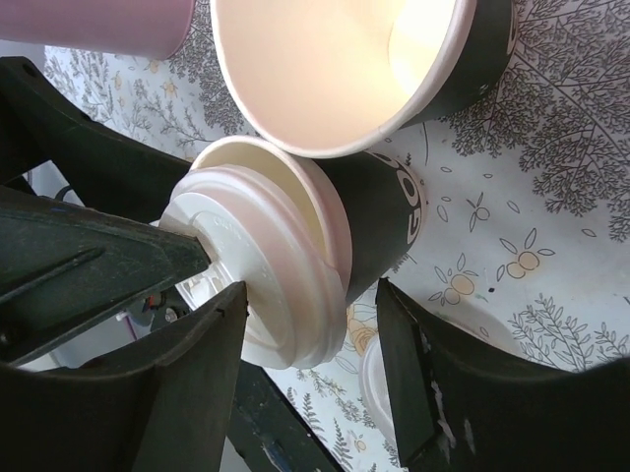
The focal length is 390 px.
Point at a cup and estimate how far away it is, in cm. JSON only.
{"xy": [327, 76], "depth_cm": 16.2}
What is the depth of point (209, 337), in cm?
9.5
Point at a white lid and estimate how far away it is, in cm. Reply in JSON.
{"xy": [250, 230], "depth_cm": 12.6}
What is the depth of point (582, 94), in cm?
16.0
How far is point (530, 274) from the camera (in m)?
0.19
